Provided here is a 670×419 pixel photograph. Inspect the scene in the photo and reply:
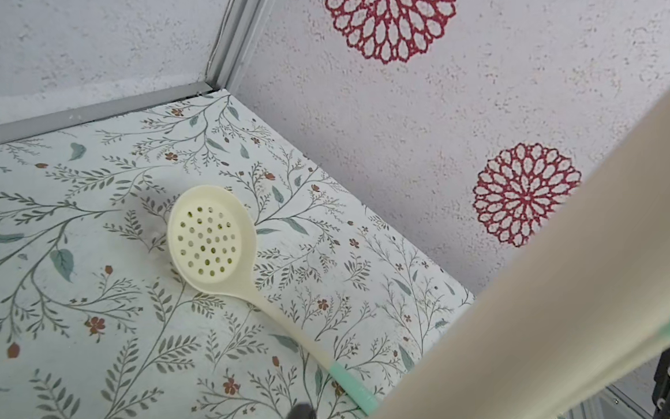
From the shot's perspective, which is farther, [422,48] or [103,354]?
[422,48]

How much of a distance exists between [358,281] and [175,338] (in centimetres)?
22.1

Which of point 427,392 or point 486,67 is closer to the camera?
point 427,392

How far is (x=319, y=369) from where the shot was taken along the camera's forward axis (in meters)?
0.387

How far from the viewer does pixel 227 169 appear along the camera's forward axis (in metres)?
0.523

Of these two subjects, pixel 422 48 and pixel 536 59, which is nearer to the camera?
pixel 536 59

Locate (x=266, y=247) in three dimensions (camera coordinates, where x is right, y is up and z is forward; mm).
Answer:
(-74, -40, 463)

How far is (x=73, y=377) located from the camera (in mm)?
298

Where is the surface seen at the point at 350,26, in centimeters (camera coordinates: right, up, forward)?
(2.6, 26.2, 59.1)

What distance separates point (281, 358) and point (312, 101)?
421 mm

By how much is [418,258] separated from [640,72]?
15.39 inches

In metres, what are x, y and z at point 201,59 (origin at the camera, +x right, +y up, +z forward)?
(-0.194, 0.212, 0.616)

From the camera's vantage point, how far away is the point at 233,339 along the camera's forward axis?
1.208 feet

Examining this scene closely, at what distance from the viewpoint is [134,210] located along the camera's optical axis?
0.415 meters

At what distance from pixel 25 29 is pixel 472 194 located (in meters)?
0.566

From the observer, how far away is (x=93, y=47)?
461 millimetres

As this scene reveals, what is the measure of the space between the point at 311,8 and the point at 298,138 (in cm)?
20.2

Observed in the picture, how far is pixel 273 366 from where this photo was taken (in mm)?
366

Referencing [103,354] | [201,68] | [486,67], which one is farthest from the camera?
[201,68]

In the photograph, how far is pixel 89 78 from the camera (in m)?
0.482

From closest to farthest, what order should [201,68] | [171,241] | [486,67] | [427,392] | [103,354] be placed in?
[427,392] → [103,354] → [171,241] → [486,67] → [201,68]

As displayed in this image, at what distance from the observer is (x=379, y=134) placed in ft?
2.113

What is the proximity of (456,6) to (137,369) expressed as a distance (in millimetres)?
530
